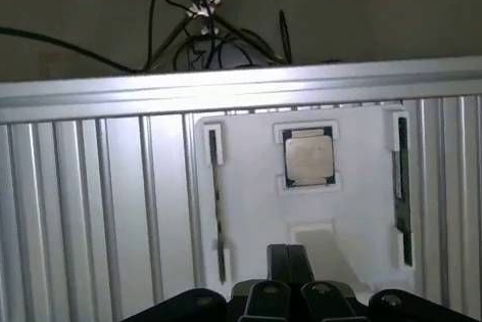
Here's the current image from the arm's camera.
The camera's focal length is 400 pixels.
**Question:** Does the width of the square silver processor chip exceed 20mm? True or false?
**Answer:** True

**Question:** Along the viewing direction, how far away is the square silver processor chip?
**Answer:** 355mm

